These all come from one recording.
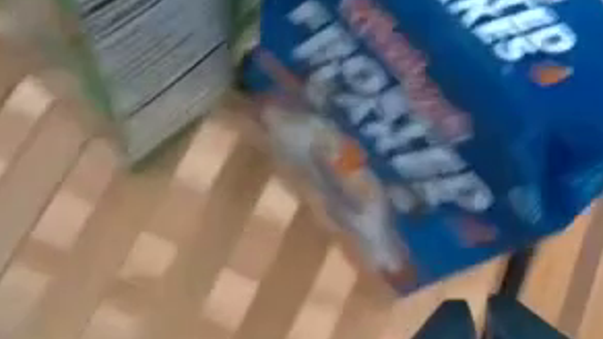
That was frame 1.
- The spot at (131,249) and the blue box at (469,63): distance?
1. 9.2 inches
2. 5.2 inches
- 2
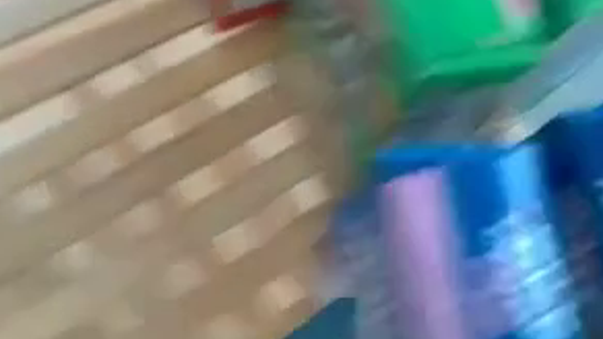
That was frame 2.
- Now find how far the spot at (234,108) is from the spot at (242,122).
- 0.3 inches
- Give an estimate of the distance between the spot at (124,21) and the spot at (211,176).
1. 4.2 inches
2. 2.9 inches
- 2
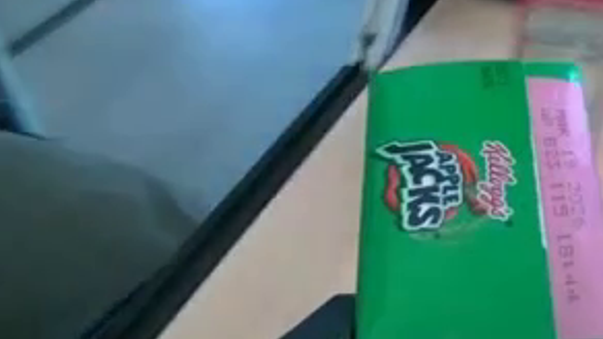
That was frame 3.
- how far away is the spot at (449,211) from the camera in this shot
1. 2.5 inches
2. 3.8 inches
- 2
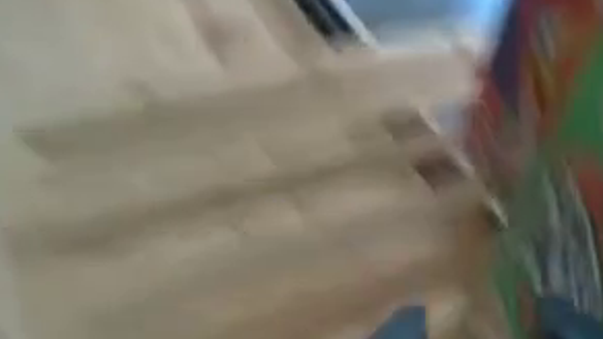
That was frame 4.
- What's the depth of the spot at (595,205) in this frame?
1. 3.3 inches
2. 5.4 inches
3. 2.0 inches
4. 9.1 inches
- 2
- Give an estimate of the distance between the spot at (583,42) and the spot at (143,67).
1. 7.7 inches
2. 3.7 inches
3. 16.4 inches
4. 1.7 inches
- 3
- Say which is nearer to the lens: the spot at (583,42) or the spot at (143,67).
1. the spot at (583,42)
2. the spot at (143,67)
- 1
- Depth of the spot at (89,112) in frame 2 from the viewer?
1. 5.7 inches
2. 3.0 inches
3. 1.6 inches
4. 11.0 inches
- 4
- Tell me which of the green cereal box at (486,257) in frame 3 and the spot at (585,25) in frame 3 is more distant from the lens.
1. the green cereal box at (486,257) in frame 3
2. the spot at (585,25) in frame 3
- 2
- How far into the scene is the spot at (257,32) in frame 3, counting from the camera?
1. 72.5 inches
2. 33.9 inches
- 1
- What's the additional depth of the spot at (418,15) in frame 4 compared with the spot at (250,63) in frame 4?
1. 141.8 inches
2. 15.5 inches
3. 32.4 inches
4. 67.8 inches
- 4
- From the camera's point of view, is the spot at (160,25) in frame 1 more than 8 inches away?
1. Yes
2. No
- 2
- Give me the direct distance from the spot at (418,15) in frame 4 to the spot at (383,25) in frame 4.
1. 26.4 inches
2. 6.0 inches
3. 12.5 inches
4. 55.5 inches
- 2
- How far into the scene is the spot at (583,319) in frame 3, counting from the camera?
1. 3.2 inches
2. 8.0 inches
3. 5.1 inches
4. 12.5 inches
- 1
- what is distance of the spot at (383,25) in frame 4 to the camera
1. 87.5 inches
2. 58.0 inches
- 1
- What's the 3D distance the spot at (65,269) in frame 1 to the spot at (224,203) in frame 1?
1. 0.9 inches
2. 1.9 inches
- 2
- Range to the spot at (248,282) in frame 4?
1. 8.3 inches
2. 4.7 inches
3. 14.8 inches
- 1
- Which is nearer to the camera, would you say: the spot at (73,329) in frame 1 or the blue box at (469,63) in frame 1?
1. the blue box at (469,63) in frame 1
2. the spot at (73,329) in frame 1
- 1
